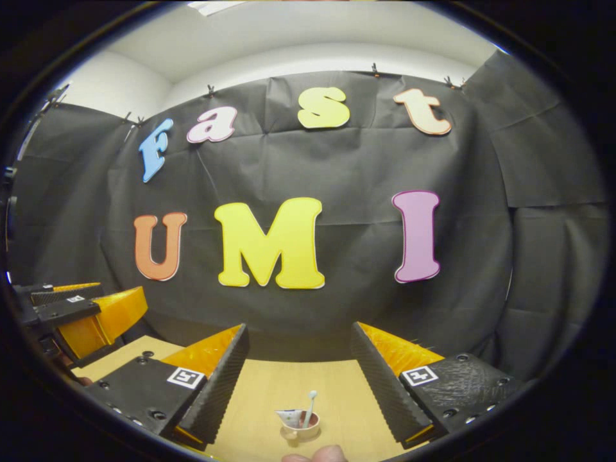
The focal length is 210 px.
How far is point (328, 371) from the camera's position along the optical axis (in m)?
0.581

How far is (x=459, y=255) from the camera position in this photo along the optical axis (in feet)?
1.840

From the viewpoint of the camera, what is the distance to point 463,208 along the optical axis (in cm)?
56.1

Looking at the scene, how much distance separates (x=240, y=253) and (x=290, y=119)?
0.571m

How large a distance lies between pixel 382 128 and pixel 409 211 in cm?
35.9

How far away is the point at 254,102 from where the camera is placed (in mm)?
679

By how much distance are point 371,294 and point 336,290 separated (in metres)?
0.112

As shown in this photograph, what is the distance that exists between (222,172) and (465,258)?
0.913 m

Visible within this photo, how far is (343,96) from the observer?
65.9 cm

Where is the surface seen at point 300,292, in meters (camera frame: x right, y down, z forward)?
(-0.022, 0.213, 0.604)

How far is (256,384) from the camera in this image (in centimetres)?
47.8

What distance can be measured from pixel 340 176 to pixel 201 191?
47.8 centimetres

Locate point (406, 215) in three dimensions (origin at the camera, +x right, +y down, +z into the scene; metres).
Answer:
(0.305, -0.054, 0.583)

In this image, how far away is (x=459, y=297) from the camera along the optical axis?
55.7cm

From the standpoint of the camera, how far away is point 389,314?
23.43 inches

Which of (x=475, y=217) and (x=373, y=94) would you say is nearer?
(x=475, y=217)

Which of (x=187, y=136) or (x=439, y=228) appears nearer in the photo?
(x=439, y=228)

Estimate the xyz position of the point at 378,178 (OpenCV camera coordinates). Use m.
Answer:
(0.228, -0.190, 0.613)

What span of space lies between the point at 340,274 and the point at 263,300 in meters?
0.260

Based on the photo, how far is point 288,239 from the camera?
60.9cm
